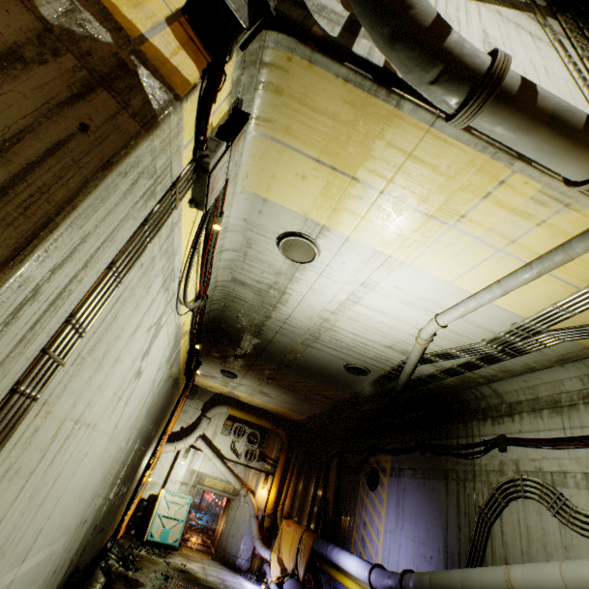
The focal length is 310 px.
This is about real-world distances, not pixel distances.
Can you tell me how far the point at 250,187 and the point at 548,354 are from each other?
695 centimetres

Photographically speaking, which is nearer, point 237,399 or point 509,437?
point 509,437

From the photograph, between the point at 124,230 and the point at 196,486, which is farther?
the point at 196,486

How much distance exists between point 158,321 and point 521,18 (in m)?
9.80

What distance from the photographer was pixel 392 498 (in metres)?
10.7

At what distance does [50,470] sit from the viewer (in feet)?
8.97

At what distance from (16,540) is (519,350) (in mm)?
8160

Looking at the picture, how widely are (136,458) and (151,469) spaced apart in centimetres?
766

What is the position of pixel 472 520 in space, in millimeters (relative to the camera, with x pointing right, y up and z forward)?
(4378, -5567, 7678)

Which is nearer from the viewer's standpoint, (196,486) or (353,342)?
(353,342)

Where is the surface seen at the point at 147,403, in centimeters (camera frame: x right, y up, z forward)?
(-284, -211, 599)

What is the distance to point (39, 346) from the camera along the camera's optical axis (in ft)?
5.90

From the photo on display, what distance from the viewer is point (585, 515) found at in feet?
18.5

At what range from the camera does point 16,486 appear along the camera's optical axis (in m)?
2.25

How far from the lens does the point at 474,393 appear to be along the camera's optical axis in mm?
8879

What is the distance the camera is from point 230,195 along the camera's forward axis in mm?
5047

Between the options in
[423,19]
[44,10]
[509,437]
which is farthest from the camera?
[509,437]

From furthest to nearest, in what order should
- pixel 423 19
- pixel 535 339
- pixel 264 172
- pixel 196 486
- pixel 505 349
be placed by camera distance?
pixel 196 486, pixel 505 349, pixel 535 339, pixel 264 172, pixel 423 19

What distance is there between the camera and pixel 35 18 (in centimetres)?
159

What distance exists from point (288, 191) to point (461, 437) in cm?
859

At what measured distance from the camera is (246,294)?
7.94 metres

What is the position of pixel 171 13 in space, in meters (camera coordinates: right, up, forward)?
(-0.92, 2.10, 2.29)

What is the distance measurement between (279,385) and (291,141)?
37.1 ft
